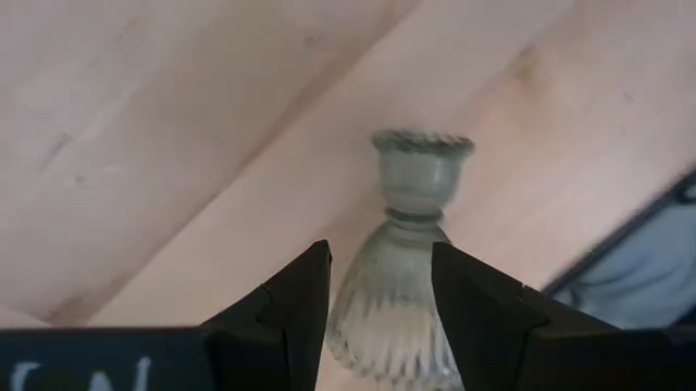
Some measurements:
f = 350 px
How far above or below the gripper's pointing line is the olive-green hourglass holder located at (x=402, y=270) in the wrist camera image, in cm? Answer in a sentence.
In the eye-in-hand camera, the up/down gap between the gripper's aim and the olive-green hourglass holder located at (x=402, y=270) is 1.4 cm down.
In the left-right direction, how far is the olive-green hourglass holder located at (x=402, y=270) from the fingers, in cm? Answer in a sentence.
In the left-right direction, the olive-green hourglass holder located at (x=402, y=270) is displaced from the claw by 0.9 cm right.
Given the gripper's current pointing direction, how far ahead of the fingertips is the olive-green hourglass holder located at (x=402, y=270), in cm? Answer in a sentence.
The fingertips would draw even with the olive-green hourglass holder located at (x=402, y=270) after a forward move of 1.6 cm.
